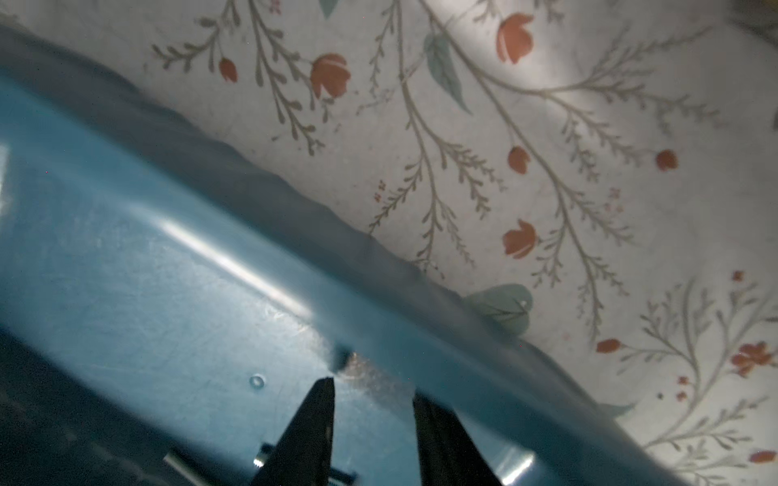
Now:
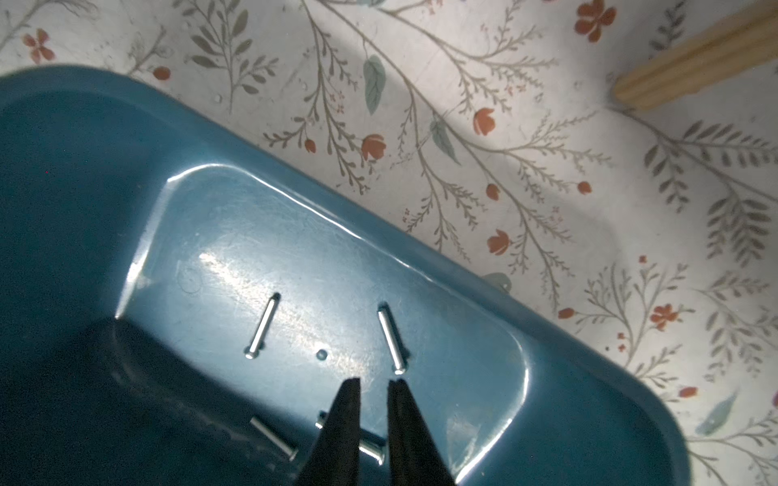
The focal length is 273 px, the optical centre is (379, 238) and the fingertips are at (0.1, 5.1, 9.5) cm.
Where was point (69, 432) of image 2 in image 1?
out of view
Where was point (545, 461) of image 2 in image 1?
out of view
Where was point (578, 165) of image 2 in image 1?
[662, 121]
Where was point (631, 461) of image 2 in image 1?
out of view
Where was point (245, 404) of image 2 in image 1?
[157, 436]
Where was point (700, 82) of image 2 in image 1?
out of view
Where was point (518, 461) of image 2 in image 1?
out of view
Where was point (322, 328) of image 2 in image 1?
[256, 350]
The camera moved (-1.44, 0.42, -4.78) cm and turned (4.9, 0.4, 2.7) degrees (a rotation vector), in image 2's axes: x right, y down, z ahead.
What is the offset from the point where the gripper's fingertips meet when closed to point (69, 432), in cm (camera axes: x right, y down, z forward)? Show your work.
In image 1: out of view, so can't triangulate
Estimated depth ≈ 12.6 cm
Right of the camera ≈ -14.3 cm
Down from the camera ≈ 8.4 cm
From the fingertips = (right, down, depth) − fingertips = (-14.3, 8.4, 12.6) − (0.1, 5.1, 9.5) = (-14.4, 3.3, 3.1) cm
Would the fingertips close on that exact spot? no
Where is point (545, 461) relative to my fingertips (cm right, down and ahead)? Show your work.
In image 1: out of view, so can't triangulate
Estimated depth ≈ 13.2 cm
Right of the camera ≈ 8.1 cm
Down from the camera ≈ 10.1 cm
From the fingertips = (right, down, depth) − fingertips = (8.1, 10.1, 13.2) − (0.1, 5.1, 9.5) = (8.0, 5.0, 3.7) cm
Would the fingertips close on that exact spot? no
